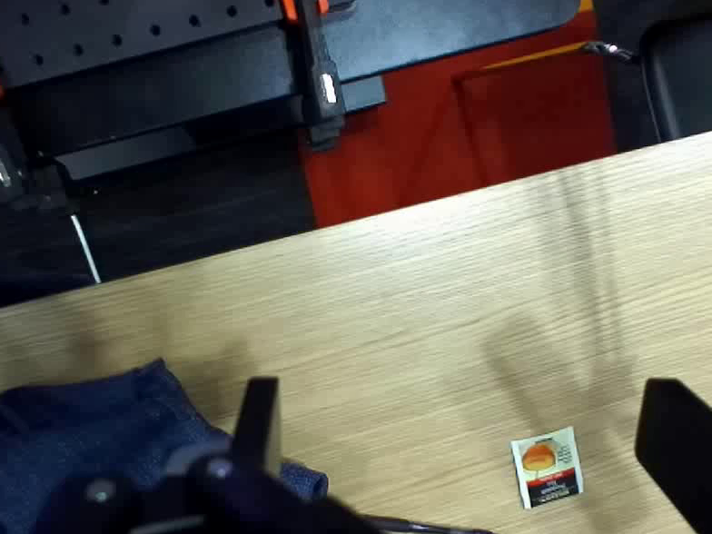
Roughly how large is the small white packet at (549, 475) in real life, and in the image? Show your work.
Actual size: about 6.1 cm
Edge pixels: (542, 436), (554, 500)
Apparent size = sqrt((554 - 542)^2 + (500 - 436)^2) = 65 px
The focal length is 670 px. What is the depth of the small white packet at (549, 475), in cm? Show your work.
Distance from the camera = focal length * actual size / apparent size = 670 * 6.1 / 65 = 62.9 cm
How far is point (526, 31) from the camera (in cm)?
50.8
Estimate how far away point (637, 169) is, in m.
0.56
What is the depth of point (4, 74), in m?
0.42
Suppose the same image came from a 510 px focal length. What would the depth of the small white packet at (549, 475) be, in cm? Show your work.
Distance from the camera = focal length * actual size / apparent size = 510 * 6.1 / 65 = 47.9 cm
